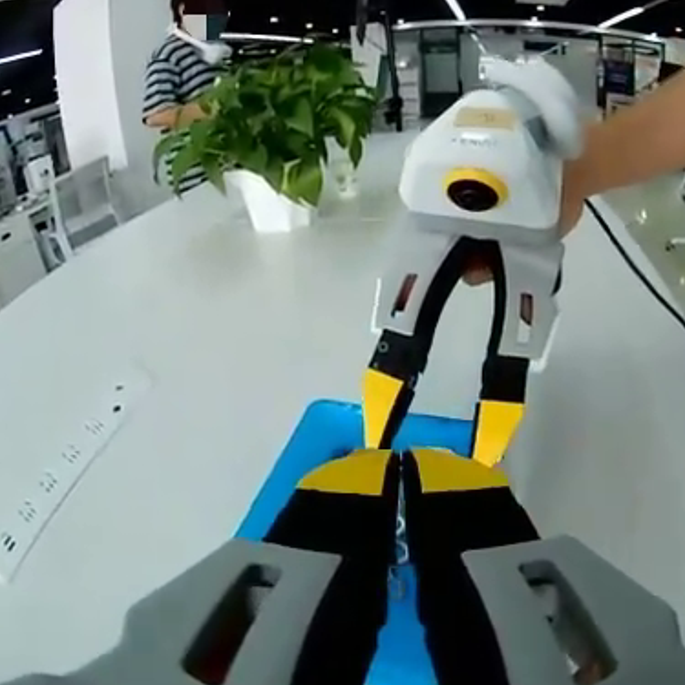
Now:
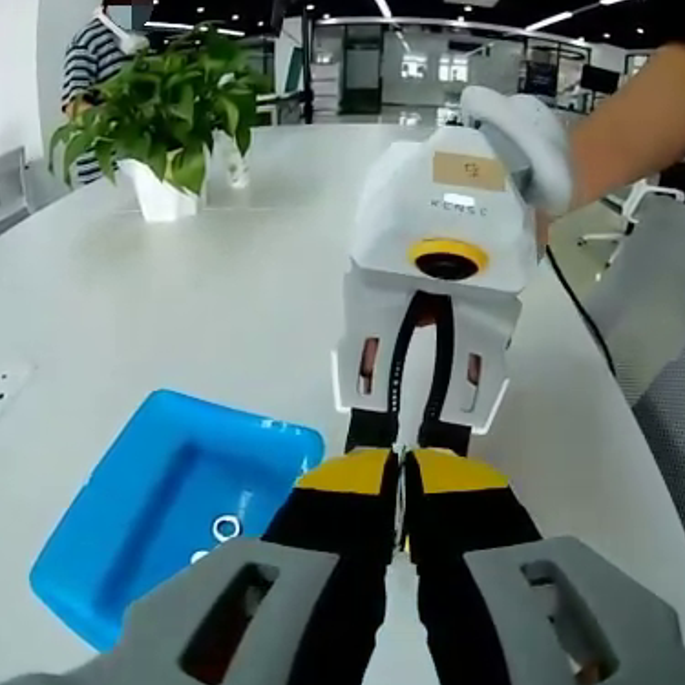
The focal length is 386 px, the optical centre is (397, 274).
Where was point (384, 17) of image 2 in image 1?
[458, 20]
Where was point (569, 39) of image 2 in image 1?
[642, 35]
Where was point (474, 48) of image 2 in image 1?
[549, 47]
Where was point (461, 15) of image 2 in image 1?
[534, 15]
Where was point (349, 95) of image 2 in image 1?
[430, 99]
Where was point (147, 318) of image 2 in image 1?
[277, 328]
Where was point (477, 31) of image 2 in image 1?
[551, 31]
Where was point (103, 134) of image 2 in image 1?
[211, 146]
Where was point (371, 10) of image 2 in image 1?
[445, 13]
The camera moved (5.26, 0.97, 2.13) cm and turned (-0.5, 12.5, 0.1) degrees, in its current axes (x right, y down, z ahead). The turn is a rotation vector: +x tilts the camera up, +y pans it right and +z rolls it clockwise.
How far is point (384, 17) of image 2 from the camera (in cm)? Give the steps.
Match in image 1: (458, 20)
Lens distortion: too large to triangulate
Depth by eye ≈ 513.4 cm
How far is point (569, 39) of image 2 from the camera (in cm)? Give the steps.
Match in image 1: (642, 35)
Lens distortion: too large to triangulate
Depth by eye ≈ 499.4 cm
